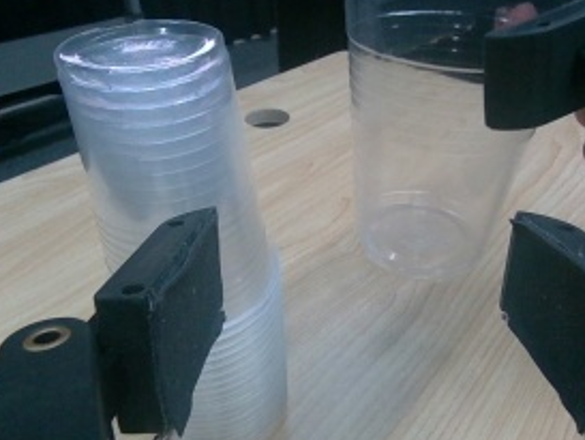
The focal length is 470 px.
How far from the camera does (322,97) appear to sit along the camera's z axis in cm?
56.7

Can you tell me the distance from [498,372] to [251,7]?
2614 millimetres

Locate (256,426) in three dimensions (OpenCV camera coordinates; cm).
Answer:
(-1.7, 9.8, 22.1)

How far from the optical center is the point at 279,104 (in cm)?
55.5

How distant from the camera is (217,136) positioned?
0.147 meters

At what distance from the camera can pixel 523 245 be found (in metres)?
0.093

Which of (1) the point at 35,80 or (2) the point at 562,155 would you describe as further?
(1) the point at 35,80

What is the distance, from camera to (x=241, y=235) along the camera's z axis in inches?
6.60

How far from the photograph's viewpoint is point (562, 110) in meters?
0.104

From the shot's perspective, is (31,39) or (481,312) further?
(31,39)

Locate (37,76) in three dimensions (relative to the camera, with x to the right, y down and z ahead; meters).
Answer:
(-0.812, -0.459, 1.541)

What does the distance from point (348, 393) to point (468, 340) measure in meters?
0.082

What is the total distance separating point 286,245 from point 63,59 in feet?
0.764

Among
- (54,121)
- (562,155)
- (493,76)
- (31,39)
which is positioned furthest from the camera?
(54,121)

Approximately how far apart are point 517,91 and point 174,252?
8.0 centimetres

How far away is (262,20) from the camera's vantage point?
2.619m

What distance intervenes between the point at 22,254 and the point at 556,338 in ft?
1.201

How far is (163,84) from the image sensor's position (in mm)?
131

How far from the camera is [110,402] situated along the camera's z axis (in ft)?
0.222

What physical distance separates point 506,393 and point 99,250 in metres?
0.291

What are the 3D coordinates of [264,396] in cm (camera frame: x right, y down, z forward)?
(-1.3, 8.1, 21.5)

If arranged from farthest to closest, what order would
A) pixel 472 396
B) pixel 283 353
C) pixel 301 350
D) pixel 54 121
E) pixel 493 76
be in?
pixel 54 121, pixel 301 350, pixel 472 396, pixel 283 353, pixel 493 76

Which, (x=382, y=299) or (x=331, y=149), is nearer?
(x=382, y=299)
